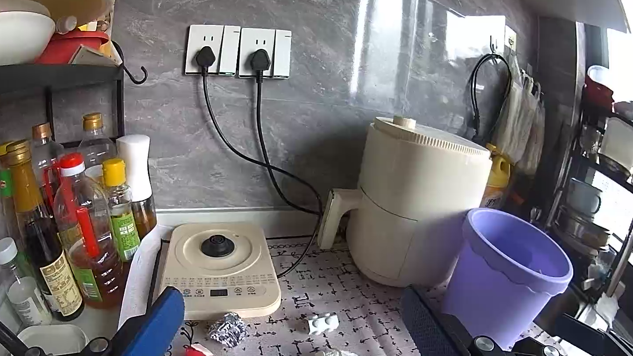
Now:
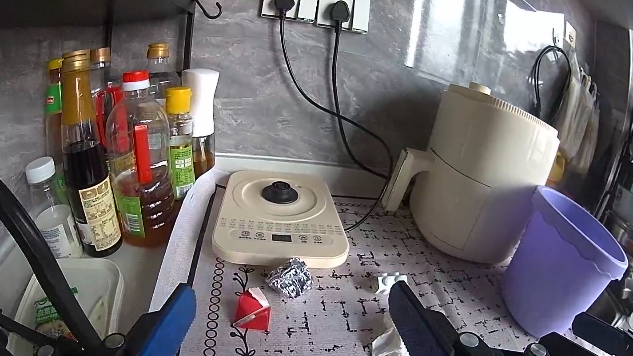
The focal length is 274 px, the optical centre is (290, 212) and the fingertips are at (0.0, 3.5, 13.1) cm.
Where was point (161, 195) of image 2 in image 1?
[110, 264]
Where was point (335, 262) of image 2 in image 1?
[269, 309]
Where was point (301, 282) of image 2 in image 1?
[236, 334]
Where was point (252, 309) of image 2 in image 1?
out of view
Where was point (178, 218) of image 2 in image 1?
[128, 281]
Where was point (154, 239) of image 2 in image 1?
[111, 301]
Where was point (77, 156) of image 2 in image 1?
[33, 239]
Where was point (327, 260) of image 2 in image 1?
[261, 309]
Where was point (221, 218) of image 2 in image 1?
[165, 277]
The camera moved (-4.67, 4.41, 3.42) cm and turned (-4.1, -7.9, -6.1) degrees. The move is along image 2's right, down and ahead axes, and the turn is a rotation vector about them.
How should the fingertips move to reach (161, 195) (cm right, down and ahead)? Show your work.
Match in image 1: (110, 264)
Lens distortion: too large to triangulate
Estimated depth ≈ 30.9 cm
Right of the camera ≈ -15.8 cm
Down from the camera ≈ -2.0 cm
Offset = (right, down, depth) - fingertips = (-15.8, -2.0, 30.9) - (0.0, 3.5, 13.1) = (-15.8, -5.5, 17.8) cm
Between the fingers? no
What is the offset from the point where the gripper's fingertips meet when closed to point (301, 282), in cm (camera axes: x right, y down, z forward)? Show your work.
Match in image 1: (236, 334)
Lens distortion: too large to triangulate
Estimated depth ≈ 27.6 cm
Right of the camera ≈ 1.2 cm
Down from the camera ≈ 7.2 cm
Offset = (right, down, depth) - fingertips = (1.2, 7.2, 27.6) - (0.0, 3.5, 13.1) = (1.2, 3.7, 14.5) cm
Between the fingers? no
